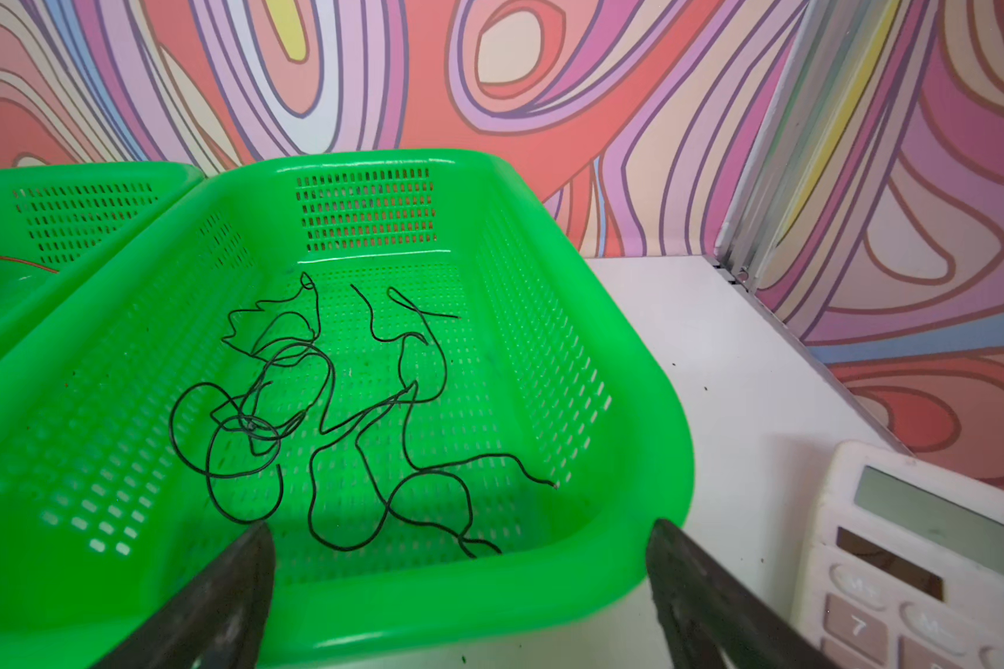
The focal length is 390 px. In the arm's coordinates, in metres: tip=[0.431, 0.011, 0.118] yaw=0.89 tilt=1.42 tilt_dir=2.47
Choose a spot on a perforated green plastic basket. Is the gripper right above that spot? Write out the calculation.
Perforated green plastic basket: at (68, 521)
Going straight down, the gripper lands at: (452, 571)
Error right in the picture ≈ -0.165 m
Error up in the picture ≈ 0.043 m
Picture right, in the arm's axes = (cos(yaw), sin(yaw)) = (cos(0.89), sin(0.89)) = (0.629, 0.777)
Picture up, in the arm's axes = (-sin(yaw), cos(yaw)) = (-0.777, 0.629)
Move = error right · picture right + error up · picture up = -0.165 · (0.629, 0.777) + 0.043 · (-0.777, 0.629) = (-0.137, -0.101) m
New position = tip + move = (0.431, 0.011) + (-0.137, -0.101) = (0.294, -0.090) m
Length of the move = √((-0.137)² + (-0.101)²) = 0.170 m
Lined up (within 0.02 m)? 0.170 ≥ 0.02, so no
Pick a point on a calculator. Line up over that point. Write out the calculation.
Calculator: at (920, 556)
Going straight down, the gripper lands at: (452, 571)
Error right in the picture ≈ 0.194 m
Error up in the picture ≈ 0.031 m
Picture right, in the arm's axes = (cos(yaw), sin(yaw)) = (cos(0.89), sin(0.89)) = (0.629, 0.777)
Picture up, in the arm's axes = (-sin(yaw), cos(yaw)) = (-0.777, 0.629)
Move = error right · picture right + error up · picture up = 0.194 · (0.629, 0.777) + 0.031 · (-0.777, 0.629) = (0.098, 0.170) m
New position = tip + move = (0.431, 0.011) + (0.098, 0.170) = (0.529, 0.181) m
Length of the move = √(0.098² + 0.170²) = 0.196 m
Lined up to begin with (within 0.02 m)? 0.196 ≥ 0.02, so no
